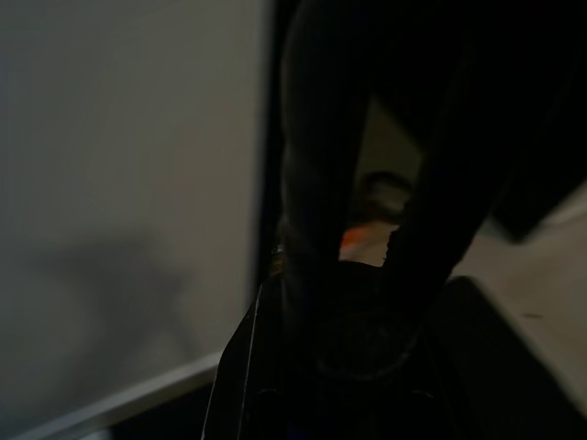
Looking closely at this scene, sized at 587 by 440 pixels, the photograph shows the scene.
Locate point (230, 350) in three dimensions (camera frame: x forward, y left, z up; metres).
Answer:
(0.071, 0.012, -0.026)

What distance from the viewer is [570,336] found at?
87.2 cm

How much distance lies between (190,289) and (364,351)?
410 mm

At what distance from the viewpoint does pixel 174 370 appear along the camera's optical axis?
0.609 metres

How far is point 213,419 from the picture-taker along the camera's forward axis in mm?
61

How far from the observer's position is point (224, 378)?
0.067m

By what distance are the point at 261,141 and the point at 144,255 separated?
0.162 metres

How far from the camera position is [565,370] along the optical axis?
822 mm

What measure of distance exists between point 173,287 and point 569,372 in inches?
34.90

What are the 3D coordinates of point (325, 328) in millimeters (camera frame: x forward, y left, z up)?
(66, -6, -20)

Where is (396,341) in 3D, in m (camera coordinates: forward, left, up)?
(0.066, -0.019, -0.022)

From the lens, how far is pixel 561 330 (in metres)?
0.879

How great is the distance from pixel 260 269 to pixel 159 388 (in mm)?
320

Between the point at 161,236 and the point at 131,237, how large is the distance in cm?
2.8

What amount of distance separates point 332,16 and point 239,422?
0.066 metres

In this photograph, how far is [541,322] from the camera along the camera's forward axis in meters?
0.886

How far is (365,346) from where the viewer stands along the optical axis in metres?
0.065

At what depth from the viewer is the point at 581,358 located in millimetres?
842
